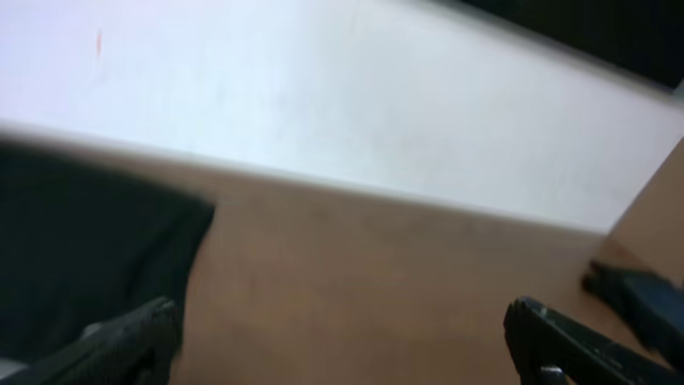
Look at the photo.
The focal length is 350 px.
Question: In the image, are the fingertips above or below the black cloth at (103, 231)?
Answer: Below.

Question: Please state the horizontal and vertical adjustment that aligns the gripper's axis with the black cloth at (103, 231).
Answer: Left by 0.227 meters and down by 0.103 meters.

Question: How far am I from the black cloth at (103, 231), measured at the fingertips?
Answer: 0.321 meters.

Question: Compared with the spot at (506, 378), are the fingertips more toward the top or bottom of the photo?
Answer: Top.

